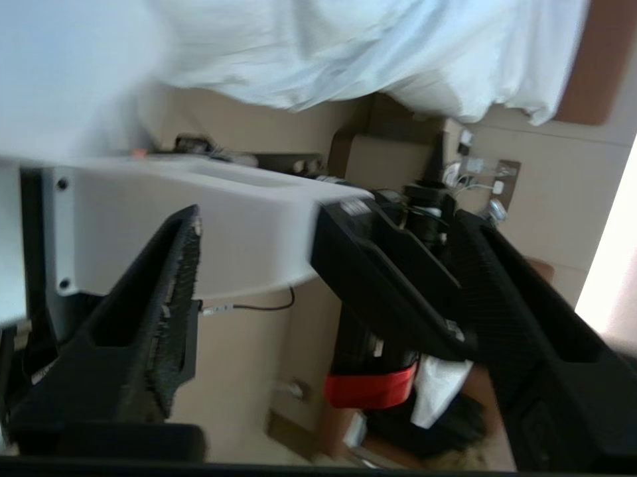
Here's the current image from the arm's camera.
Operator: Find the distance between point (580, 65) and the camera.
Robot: 156 cm
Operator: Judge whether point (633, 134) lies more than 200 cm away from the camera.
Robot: Nope
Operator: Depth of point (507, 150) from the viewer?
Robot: 168 cm
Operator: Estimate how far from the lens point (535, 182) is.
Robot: 166 cm
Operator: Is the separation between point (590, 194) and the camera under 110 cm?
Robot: Nope
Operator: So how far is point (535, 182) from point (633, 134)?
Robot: 32 cm
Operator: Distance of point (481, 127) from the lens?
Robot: 171 cm
